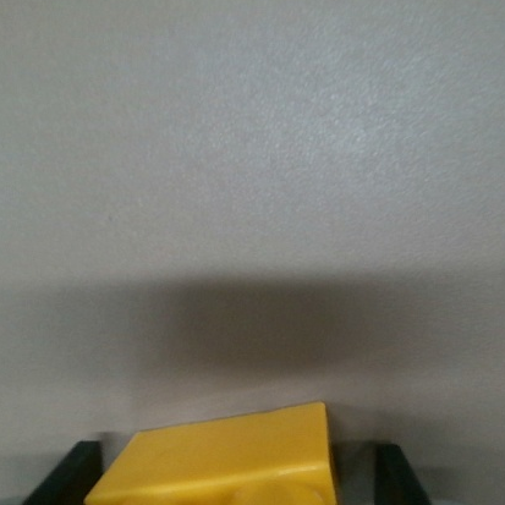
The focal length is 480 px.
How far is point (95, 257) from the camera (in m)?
0.145
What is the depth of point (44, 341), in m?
0.150
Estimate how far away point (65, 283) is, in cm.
14.7
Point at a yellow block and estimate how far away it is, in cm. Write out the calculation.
Location: (235, 489)
Edge pixels: (98, 482), (333, 482)
Size in the image = 333 - 98 = 235 px
Physical size ≈ 6.3 cm
Distance from the camera = focal length * physical size / size in the image = 480 * 6.3 / 235 = 12.9 cm
